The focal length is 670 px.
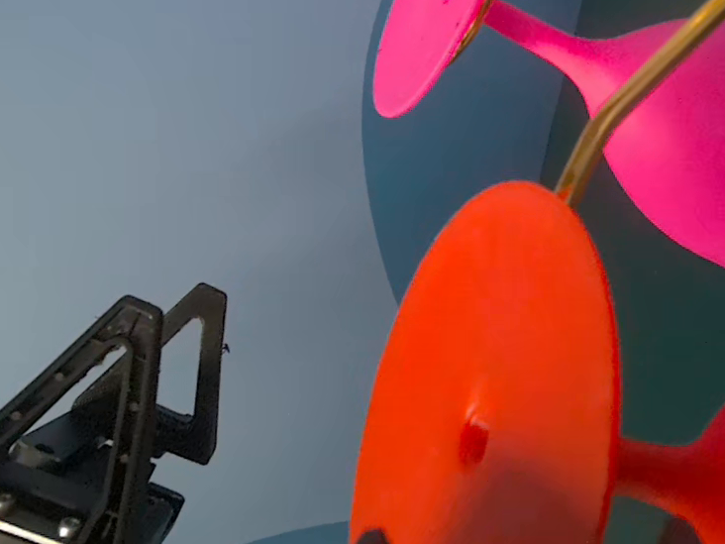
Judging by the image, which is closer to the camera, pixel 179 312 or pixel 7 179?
pixel 179 312

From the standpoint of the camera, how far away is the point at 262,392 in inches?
26.67

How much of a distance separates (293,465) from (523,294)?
0.62m

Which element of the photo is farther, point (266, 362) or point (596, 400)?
point (266, 362)

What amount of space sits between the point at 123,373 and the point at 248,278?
1.268 feet

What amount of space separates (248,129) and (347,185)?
10.6cm

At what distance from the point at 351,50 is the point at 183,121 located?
170 mm

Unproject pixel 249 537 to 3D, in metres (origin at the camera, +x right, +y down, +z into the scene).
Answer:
(-0.093, 0.222, 0.686)

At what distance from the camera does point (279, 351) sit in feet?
2.23

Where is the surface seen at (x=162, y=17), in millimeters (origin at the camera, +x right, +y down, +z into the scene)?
(-170, -213, 619)

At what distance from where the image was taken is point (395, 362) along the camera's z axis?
0.466ft

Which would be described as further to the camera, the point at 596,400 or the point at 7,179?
the point at 7,179

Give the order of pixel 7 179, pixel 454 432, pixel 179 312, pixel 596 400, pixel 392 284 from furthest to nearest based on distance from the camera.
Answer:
1. pixel 392 284
2. pixel 7 179
3. pixel 179 312
4. pixel 454 432
5. pixel 596 400

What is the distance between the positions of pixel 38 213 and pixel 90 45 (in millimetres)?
136

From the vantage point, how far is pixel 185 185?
639mm

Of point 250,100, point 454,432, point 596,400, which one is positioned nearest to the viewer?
point 596,400

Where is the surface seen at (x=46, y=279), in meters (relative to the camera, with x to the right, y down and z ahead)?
(-0.245, 0.000, 0.615)

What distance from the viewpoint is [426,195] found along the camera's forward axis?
0.71m

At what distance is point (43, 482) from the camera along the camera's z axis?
26.3 cm

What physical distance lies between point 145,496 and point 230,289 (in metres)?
0.39

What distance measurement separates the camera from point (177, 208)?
639 mm

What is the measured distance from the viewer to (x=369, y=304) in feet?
2.31

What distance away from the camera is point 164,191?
0.64 meters
